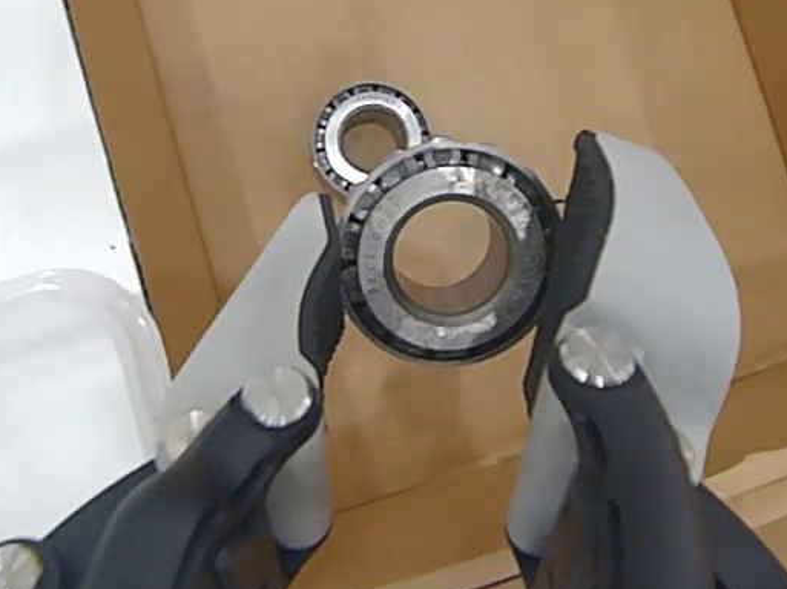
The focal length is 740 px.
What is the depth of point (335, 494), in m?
0.231
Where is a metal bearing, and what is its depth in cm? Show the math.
Location: (467, 321)
Opposite edges: (425, 361), (464, 145)
Span in the image = sqrt((464 - 425)^2 + (361 - 145)^2) = 219 px
Actual span ≈ 3.6 cm
Depth = focal length * actual span / span in the image = 740 * 3.6 / 219 = 12.2 cm
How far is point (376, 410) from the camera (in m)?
0.234
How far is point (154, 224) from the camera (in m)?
0.192
